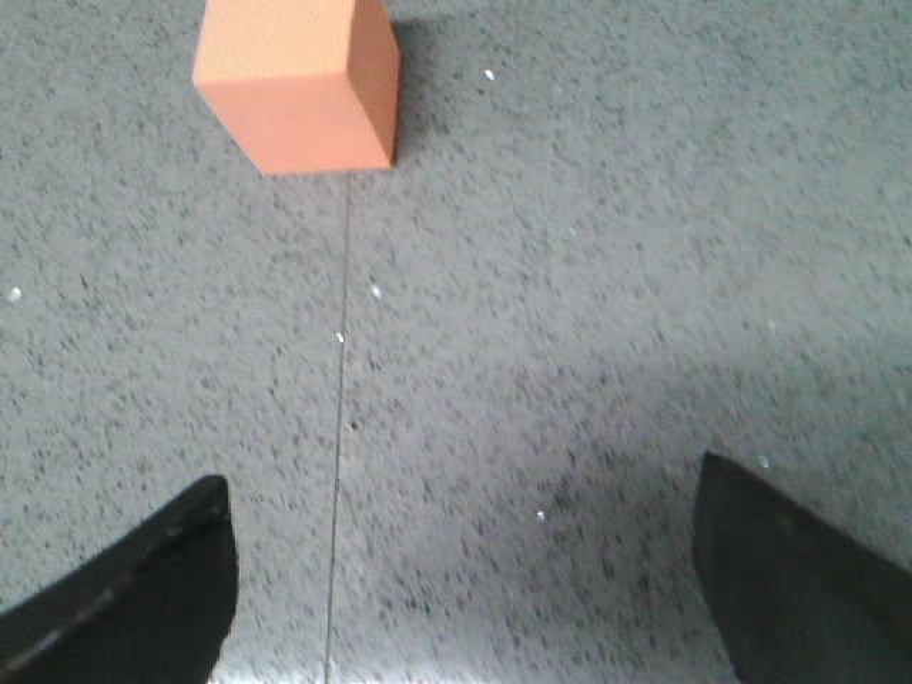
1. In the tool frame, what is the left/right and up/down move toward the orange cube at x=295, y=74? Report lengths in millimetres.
The gripper should go 61 millimetres left and 66 millimetres up.
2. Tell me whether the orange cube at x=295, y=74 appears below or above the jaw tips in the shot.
In the shot, the orange cube at x=295, y=74 is above the jaw tips.
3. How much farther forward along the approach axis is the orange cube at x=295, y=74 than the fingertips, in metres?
0.174 metres along the approach axis.
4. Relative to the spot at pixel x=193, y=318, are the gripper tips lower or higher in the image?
The gripper tips are lower in the image.
